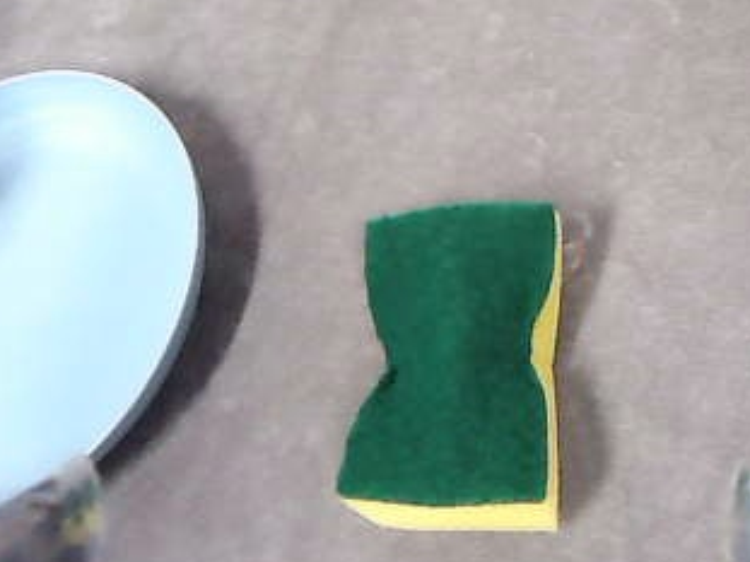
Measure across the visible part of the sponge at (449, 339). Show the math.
Actual span ≈ 10.4 cm
Edge pixels: (448, 529), (451, 206)
Span in pixels = √((451 - 448)² + (529 - 206)²) = 323 px
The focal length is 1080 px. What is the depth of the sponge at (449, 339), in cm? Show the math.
Distance = focal length × actual span / span in pixels = 1080 × 10.4 / 323 = 34.8 cm
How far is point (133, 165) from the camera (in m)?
0.444
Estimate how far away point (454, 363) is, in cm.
33.3
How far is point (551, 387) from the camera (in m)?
0.345
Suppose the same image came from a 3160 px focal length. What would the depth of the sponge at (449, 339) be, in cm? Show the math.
Distance = focal length × actual span / span in pixels = 3160 × 10.4 / 323 = 101.7 cm
